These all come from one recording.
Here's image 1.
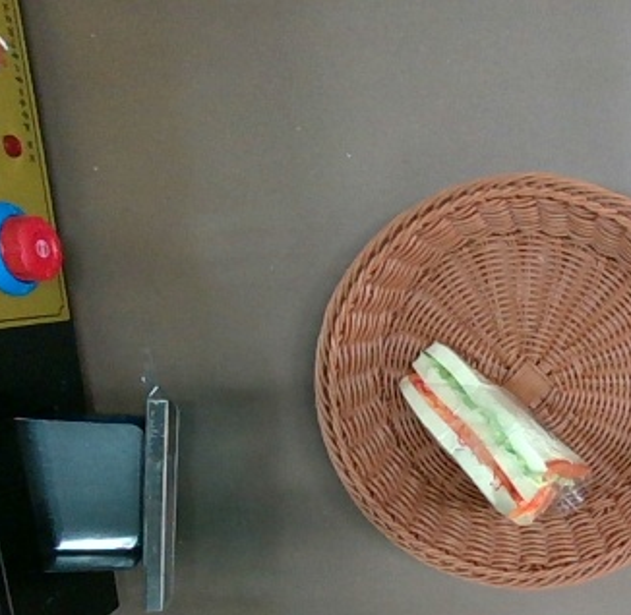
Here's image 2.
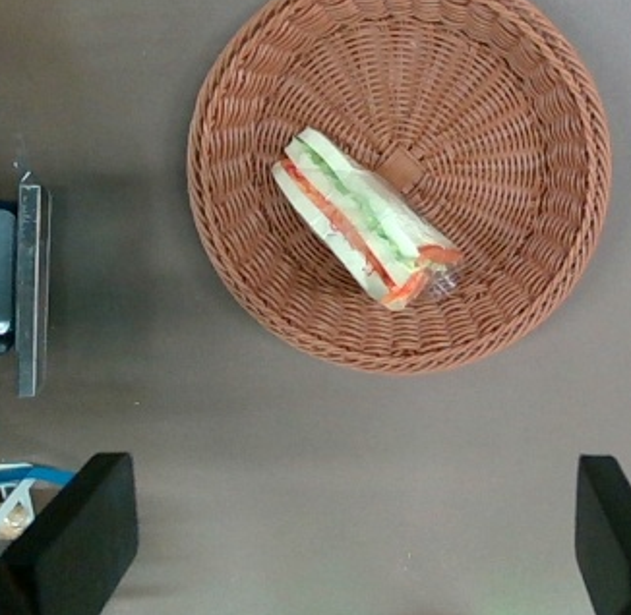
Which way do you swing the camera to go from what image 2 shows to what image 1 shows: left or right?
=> Left.
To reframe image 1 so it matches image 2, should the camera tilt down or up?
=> Down.
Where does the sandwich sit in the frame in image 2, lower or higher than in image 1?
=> Higher.
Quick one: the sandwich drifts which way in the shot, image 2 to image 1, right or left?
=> Right.
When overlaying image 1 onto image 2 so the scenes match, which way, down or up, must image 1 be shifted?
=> Up.
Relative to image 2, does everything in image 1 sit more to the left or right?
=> Right.
